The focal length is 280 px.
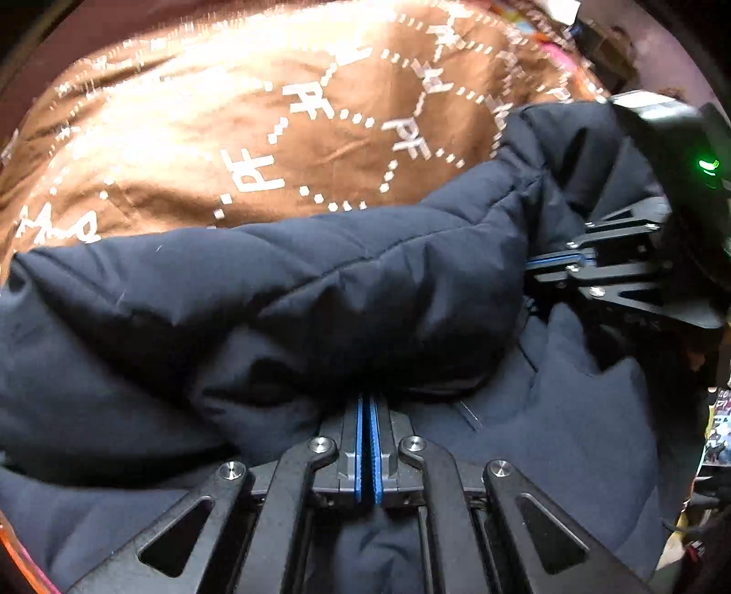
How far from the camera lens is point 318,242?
3.58 inches

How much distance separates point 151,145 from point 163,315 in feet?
0.396

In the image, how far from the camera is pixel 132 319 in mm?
60

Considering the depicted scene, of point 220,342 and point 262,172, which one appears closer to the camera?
point 220,342

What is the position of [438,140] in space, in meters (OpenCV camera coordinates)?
(0.052, -0.119, 0.155)

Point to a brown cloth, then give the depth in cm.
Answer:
[192, 137], 11.0 cm

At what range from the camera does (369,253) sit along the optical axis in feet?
0.312

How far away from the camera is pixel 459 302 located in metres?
0.102

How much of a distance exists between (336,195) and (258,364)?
9.9 cm

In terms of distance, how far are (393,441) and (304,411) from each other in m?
0.033

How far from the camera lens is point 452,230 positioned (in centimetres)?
11.0

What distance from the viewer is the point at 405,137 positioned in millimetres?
151

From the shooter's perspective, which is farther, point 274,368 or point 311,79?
point 311,79

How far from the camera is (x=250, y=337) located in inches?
3.22

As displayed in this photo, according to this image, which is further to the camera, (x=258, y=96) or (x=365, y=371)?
(x=258, y=96)

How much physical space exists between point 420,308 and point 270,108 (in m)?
0.146

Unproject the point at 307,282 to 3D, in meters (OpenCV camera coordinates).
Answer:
(-0.016, -0.011, 0.085)

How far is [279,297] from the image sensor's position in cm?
8.3
